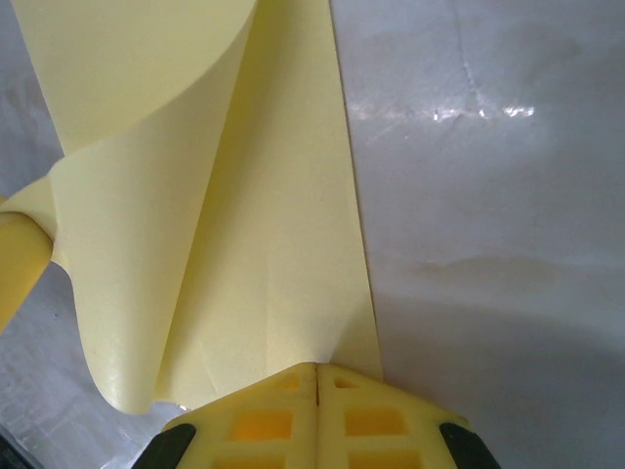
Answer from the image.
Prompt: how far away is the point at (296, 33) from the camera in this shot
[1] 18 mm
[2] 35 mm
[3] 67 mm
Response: [3]

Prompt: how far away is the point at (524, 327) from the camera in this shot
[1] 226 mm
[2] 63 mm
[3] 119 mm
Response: [2]

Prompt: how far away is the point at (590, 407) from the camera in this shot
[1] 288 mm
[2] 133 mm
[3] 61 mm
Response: [3]

